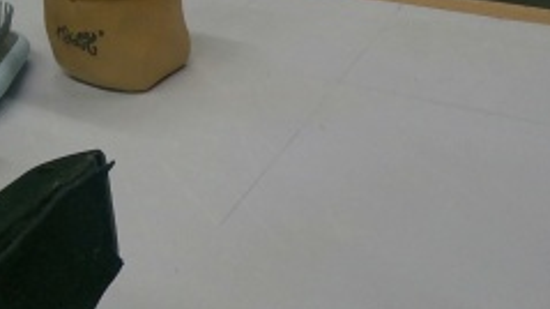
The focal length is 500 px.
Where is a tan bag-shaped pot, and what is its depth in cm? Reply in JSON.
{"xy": [113, 10], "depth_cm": 26.9}
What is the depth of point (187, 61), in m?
0.325
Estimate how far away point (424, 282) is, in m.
0.186
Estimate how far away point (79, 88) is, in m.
0.305
